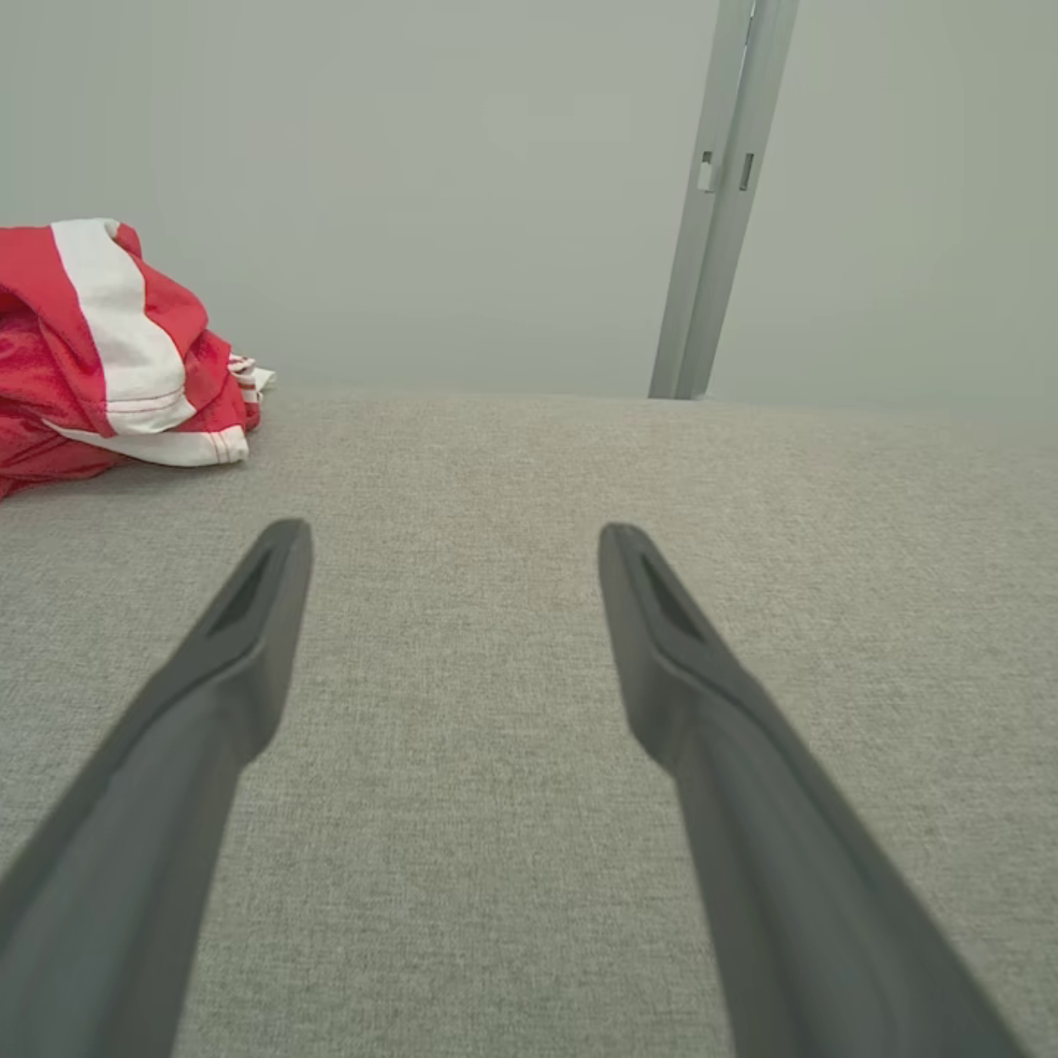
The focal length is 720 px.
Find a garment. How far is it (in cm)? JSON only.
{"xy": [31, 369], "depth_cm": 32.8}
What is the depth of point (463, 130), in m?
0.688
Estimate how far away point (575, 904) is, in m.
0.196
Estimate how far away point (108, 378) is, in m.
0.333
